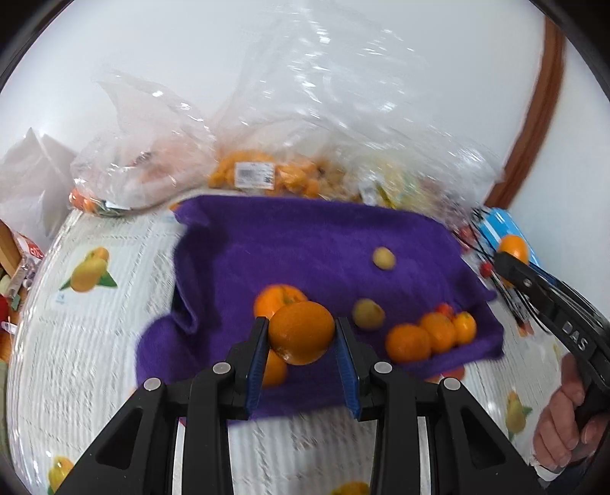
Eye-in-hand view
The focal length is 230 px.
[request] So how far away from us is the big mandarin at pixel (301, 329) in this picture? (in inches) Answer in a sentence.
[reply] Looking through the camera, the big mandarin at pixel (301, 329) is about 4.0in away.
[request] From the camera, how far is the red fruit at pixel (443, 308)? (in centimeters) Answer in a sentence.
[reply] The estimated depth of the red fruit at pixel (443, 308) from the camera is 21.6cm.
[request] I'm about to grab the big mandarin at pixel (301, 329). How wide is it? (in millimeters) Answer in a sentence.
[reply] To grasp the big mandarin at pixel (301, 329), the gripper must open about 32mm.
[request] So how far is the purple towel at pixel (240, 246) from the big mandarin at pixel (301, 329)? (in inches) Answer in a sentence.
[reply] The purple towel at pixel (240, 246) and the big mandarin at pixel (301, 329) sit about 6.5in from each other.
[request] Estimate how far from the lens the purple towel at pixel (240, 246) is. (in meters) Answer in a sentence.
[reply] The range from the camera to the purple towel at pixel (240, 246) is 0.244m.
